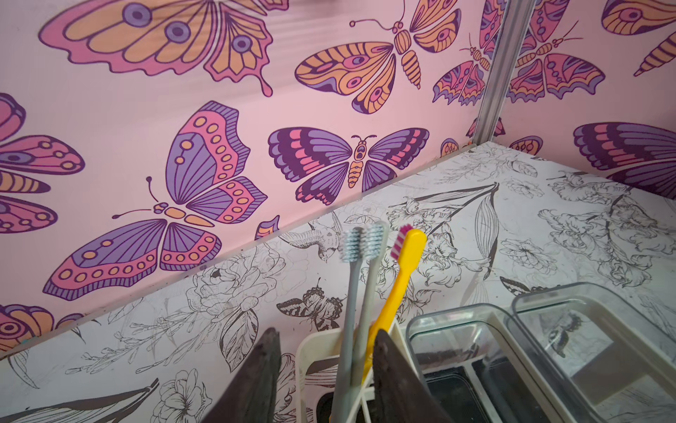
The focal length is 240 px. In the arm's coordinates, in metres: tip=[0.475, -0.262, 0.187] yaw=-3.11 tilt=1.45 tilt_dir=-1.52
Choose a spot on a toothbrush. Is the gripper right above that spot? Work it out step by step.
Toothbrush: at (412, 238)
Spot straight below the gripper: (337, 401)
Offset right in the picture ≈ 0.048 m
Offset up in the picture ≈ 0.050 m
Picture right, in the arm's axes = (cos(yaw), sin(yaw)) = (cos(-3.11), sin(-3.11)) = (-1.000, -0.032)
Picture up, in the arm's axes = (-sin(yaw), cos(yaw)) = (0.032, -1.000)
Move = offset right × picture right + offset up × picture up = 0.048 × (-1.000, -0.032) + 0.050 × (0.032, -1.000) = (-0.046, -0.052) m
New position = tip + move = (0.475, -0.262) + (-0.046, -0.052) = (0.429, -0.314) m
Distance to move = √((-0.046)² + (-0.052)²) = 0.069 m
Lined up (within 0.02 m)? 0.069 ≥ 0.02, so no
